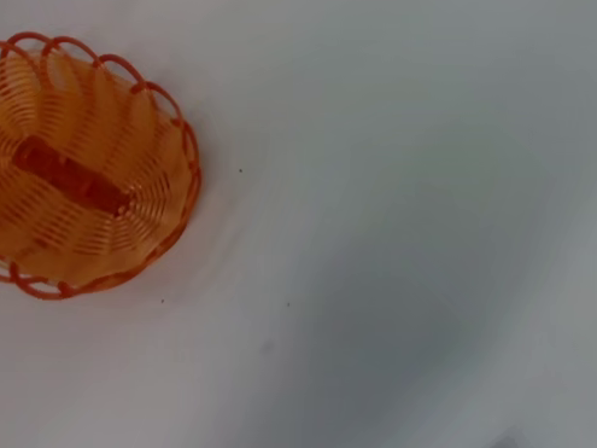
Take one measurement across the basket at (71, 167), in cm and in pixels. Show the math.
Real size ≈ 15.3 cm
Edge pixels: (69, 38), (69, 297)
Size in pixels = 297 − 38 = 259 px
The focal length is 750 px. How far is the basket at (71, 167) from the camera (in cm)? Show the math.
Depth = focal length × real size / size in pixels = 750 × 15.3 / 259 = 44.3 cm
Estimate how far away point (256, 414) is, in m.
0.39
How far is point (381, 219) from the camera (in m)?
0.42
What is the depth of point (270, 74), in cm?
44.6
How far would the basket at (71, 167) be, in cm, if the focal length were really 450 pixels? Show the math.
Depth = focal length × real size / size in pixels = 450 × 15.3 / 259 = 26.6 cm
